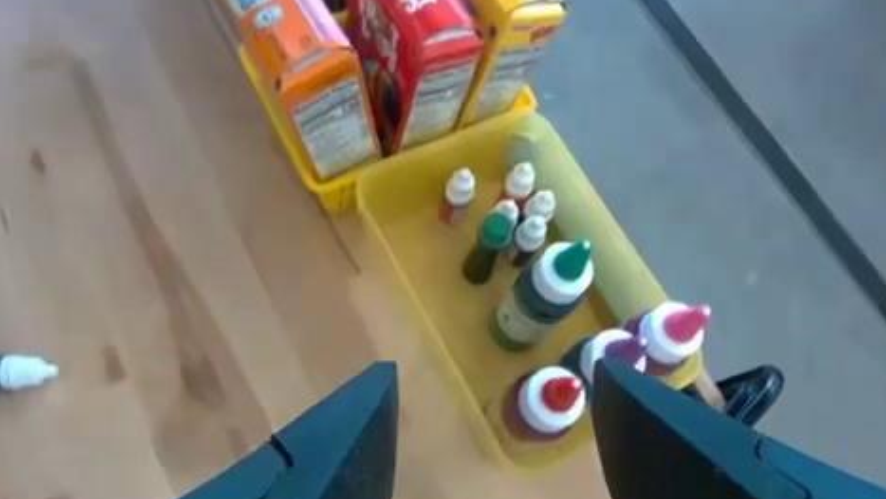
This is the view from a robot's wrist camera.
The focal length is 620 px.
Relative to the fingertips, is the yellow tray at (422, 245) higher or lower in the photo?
Higher.
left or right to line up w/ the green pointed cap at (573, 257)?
Right.
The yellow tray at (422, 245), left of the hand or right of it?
Left.
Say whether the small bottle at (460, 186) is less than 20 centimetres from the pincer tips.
No.
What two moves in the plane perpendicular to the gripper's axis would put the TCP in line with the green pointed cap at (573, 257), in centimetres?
Right by 4.8 centimetres / down by 3.2 centimetres.
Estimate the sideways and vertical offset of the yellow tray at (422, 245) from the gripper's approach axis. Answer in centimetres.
Left by 2.9 centimetres / down by 5.8 centimetres.
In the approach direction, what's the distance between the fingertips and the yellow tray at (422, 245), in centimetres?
28.7 centimetres.
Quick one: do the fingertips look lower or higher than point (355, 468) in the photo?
Higher.
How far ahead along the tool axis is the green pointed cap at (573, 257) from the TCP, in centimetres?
18.1 centimetres.
